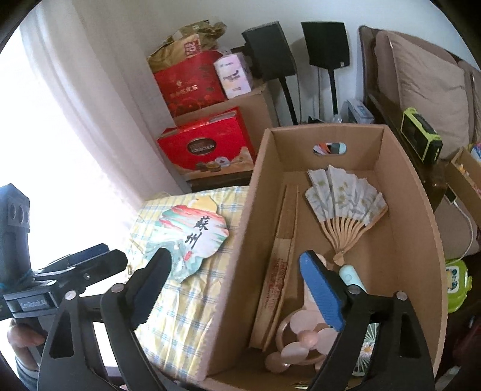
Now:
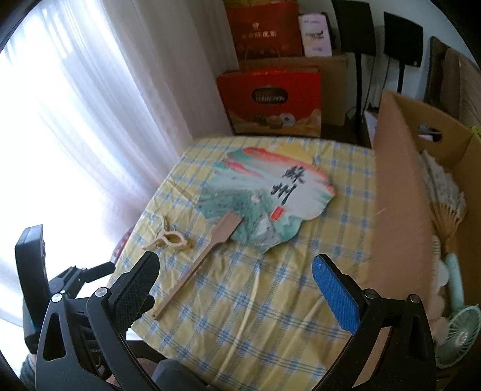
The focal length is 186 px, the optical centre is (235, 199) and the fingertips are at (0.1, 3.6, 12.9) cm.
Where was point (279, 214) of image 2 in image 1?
[189, 256]
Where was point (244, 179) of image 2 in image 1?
[171, 233]
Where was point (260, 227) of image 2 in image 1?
[178, 266]
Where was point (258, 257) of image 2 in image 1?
[178, 286]
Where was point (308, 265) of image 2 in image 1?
[209, 288]
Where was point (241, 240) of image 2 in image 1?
[168, 276]
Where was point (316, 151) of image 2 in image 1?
[221, 199]
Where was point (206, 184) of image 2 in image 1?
[149, 240]
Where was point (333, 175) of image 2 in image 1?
[231, 218]
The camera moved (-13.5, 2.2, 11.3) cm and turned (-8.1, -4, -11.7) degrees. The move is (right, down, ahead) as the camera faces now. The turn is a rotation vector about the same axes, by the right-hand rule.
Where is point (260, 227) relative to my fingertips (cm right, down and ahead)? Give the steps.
In image 1: (178, 266)
Lens distortion: too large to triangulate
Depth: about 23.1 cm
Right of the camera = (x - centre x) * depth / focal length = (260 - 235) * 23.1 / 186 = 3.1 cm
Down from the camera = (y - centre y) * depth / focal length = (227 - 199) * 23.1 / 186 = 3.5 cm
From the fingertips = (right, down, depth) - fingertips = (3.1, 3.5, 23.1) - (0.1, 3.6, 12.9) = (3.0, -0.1, 10.2) cm
Between the fingers? no
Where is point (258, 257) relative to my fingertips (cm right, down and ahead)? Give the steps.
In image 1: (178, 286)
Lens distortion: too large to triangulate
Depth: about 21.4 cm
Right of the camera: about 2.7 cm
Down from the camera: about 6.9 cm
From the fingertips = (right, down, depth) - fingertips = (2.7, 6.9, 21.4) - (0.1, 3.6, 12.9) = (2.6, 3.3, 8.5) cm
Between the fingers? no
